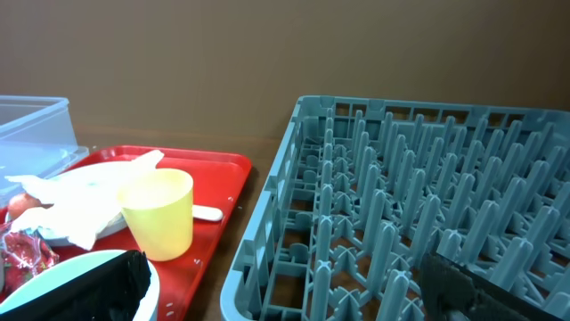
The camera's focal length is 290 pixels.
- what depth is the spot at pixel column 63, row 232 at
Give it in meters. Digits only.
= 0.308
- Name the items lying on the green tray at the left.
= The tray at the left is red, not green, and it holds a yellow cup, a white dish and some other items.
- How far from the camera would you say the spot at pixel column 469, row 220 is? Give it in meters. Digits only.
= 0.352
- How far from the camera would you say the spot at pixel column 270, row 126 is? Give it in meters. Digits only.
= 0.625
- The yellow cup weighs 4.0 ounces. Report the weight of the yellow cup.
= 4.0 ounces
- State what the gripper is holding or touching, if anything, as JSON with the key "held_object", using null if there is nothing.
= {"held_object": null}
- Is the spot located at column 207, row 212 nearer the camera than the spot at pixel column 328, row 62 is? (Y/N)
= Y
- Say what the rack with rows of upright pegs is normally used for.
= It is normally used for holding dishes upright while they drain and dry.
